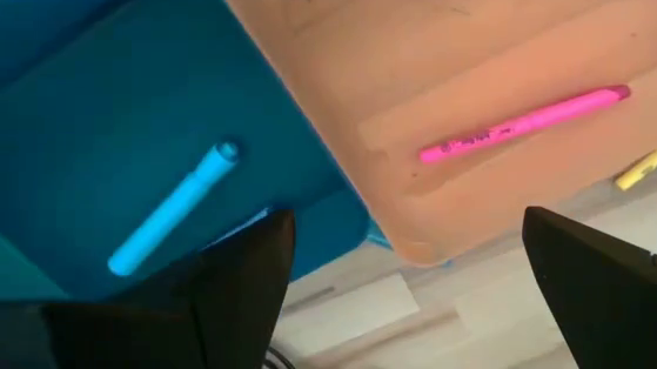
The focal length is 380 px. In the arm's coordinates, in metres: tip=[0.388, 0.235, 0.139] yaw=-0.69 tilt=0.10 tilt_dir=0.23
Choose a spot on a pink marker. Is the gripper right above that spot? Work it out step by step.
Pink marker: pixel (581, 105)
Spot straight below the gripper: (381, 131)
Error right in the image ≈ 0.127 m
Error up in the image ≈ 0.017 m
Image right, in the arm's axes = (cos(yaw), sin(yaw)) = (cos(-0.69), sin(-0.69)) = (0.771, -0.637)
Image up, in the arm's axes = (-sin(yaw), cos(yaw)) = (0.637, 0.771)
Move = error right * image right + error up * image up = 0.127 * (0.771, -0.637) + 0.017 * (0.637, 0.771) = (0.109, -0.068) m
Goal = tip + move = (0.388, 0.235) + (0.109, -0.068) = (0.497, 0.167) m
Length of the move = sqrt(0.109^2 + (-0.068)^2) = 0.128 m
Lined up (within 0.02 m)? 0.128 >= 0.02, so no
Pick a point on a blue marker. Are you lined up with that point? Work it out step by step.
Blue marker: pixel (149, 234)
Spot straight below the gripper: (381, 131)
Error right in the image ≈ -0.153 m
Error up in the image ≈ -0.063 m
Image right, in the arm's axes = (cos(yaw), sin(yaw)) = (cos(-0.69), sin(-0.69)) = (0.771, -0.637)
Image up, in the arm's axes = (-sin(yaw), cos(yaw)) = (0.637, 0.771)
Move = error right * image right + error up * image up = -0.153 * (0.771, -0.637) + (-0.063) * (0.637, 0.771) = (-0.158, 0.049) m
Goal = tip + move = (0.388, 0.235) + (-0.158, 0.049) = (0.230, 0.284) m
Length of the move = sqrt((-0.158)^2 + 0.049^2) = 0.165 m
Lined up (within 0.02 m)? 0.165 >= 0.02, so no
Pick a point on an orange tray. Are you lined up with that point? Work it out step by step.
Orange tray: pixel (424, 40)
Spot straight below the gripper: (381, 131)
Error right in the image ≈ 0.027 m
Error up in the image ≈ 0.057 m
Image right, in the arm's axes = (cos(yaw), sin(yaw)) = (cos(-0.69), sin(-0.69)) = (0.771, -0.637)
Image up, in the arm's axes = (-sin(yaw), cos(yaw)) = (0.637, 0.771)
Move = error right * image right + error up * image up = 0.027 * (0.771, -0.637) + 0.057 * (0.637, 0.771) = (0.057, 0.027) m
Goal = tip + move = (0.388, 0.235) + (0.057, 0.027) = (0.445, 0.262) m
Length of the move = sqrt(0.057^2 + 0.027^2) = 0.063 m
Lined up (within 0.02 m)? 0.063 >= 0.02, so no
